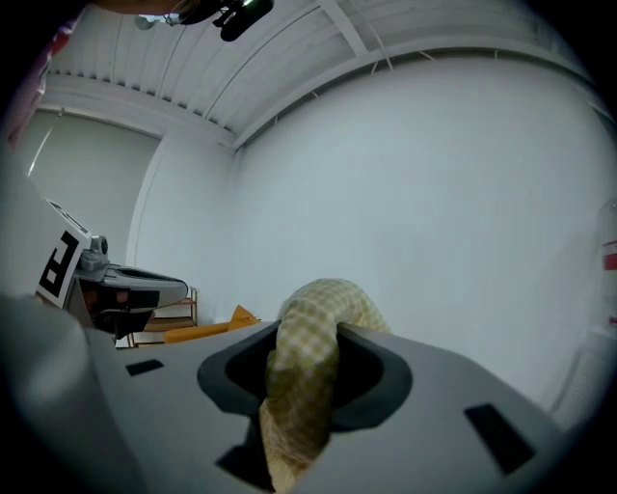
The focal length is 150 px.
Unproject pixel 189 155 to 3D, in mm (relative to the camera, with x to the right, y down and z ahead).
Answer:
(-1381, -1055, 1223)

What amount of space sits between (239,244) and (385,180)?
1.250 metres

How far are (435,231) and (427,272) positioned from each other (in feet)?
0.560

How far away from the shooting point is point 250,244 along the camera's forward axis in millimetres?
1179

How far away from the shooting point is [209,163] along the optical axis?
142.6 centimetres

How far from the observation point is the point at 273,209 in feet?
3.517

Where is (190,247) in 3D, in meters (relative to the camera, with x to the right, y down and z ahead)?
(-1.270, 0.001, 1.300)

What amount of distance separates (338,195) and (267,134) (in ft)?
4.330

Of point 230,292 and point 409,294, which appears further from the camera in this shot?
point 230,292

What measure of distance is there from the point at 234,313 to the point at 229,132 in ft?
7.020

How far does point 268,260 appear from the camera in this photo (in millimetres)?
1023

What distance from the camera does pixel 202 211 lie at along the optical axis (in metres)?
1.405

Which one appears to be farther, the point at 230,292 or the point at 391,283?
the point at 230,292

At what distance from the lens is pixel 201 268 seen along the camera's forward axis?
138.5 centimetres

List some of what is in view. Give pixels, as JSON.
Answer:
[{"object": "cloth", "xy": [307, 362]}]

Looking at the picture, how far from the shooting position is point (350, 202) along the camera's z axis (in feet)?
2.367

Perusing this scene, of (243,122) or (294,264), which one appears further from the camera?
(243,122)

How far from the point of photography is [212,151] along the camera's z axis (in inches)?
56.49
